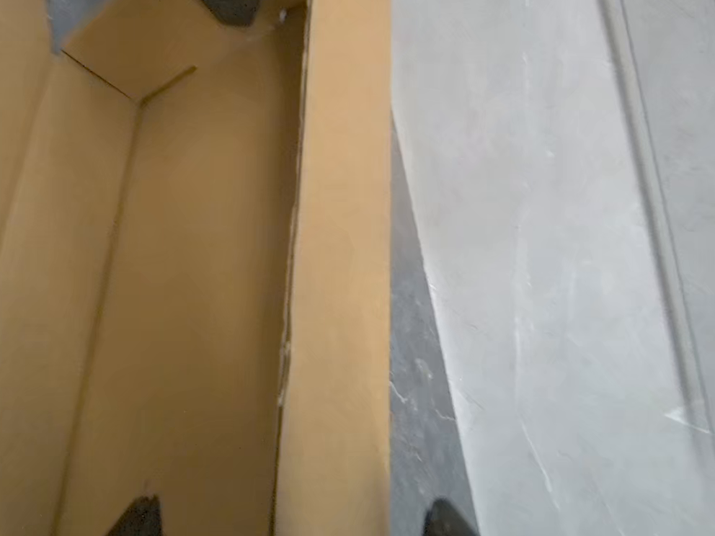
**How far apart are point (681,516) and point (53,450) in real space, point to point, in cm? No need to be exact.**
57 centimetres

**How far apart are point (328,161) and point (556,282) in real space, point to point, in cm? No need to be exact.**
46 centimetres

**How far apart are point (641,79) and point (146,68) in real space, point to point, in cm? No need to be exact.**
46 centimetres

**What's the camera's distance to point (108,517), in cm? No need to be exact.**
19 centimetres

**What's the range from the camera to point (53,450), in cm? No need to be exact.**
20 centimetres

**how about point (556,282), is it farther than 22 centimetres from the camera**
yes

